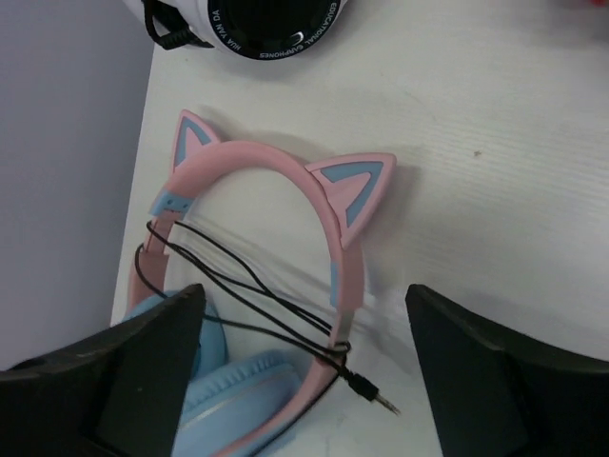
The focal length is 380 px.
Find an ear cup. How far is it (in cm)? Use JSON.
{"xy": [235, 399], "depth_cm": 18.8}
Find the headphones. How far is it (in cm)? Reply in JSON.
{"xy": [254, 29], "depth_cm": 17.8}
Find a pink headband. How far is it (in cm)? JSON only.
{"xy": [345, 186], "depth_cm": 18.9}
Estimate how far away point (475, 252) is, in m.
0.179
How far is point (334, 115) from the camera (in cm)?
21.9
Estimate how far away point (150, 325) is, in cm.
10.0
